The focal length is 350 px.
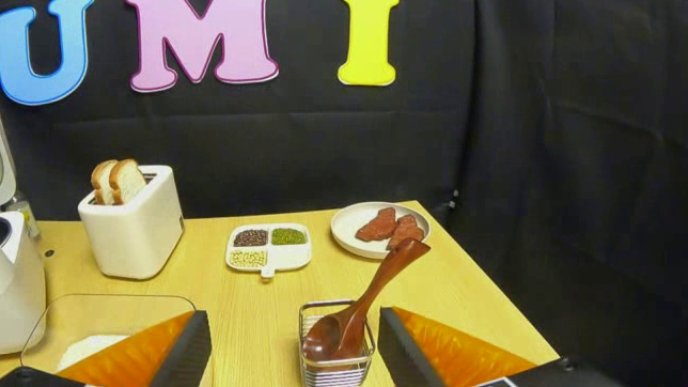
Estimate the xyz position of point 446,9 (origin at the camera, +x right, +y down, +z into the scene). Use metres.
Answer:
(0.314, -0.575, 0.813)

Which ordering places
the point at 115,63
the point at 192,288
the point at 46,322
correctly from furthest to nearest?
the point at 115,63, the point at 192,288, the point at 46,322

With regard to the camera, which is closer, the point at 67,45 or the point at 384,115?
the point at 67,45

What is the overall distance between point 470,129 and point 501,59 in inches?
10.34

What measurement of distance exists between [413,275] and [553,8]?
842 millimetres

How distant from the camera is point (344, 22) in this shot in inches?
29.18

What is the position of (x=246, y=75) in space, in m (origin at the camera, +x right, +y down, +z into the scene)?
(-0.219, -0.306, 0.720)

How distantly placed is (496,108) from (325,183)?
21.79 inches

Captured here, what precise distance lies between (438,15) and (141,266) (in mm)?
982

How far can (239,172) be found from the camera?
0.812 m

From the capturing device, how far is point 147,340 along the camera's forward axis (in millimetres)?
101

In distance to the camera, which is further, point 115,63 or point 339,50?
point 339,50

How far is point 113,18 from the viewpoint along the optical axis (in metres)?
0.549

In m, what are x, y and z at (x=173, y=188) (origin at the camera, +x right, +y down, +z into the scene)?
(-0.333, -0.006, 0.616)

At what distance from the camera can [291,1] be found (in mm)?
679

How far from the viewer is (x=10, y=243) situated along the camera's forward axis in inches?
12.13

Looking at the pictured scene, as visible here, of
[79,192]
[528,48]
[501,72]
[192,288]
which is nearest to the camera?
[192,288]

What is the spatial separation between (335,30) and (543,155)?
0.653m

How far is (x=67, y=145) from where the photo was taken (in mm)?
629

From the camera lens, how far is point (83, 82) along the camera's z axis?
58.6cm

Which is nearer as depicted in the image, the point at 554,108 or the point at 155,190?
the point at 155,190

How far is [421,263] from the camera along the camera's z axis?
58.2cm

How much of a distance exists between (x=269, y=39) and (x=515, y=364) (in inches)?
31.51
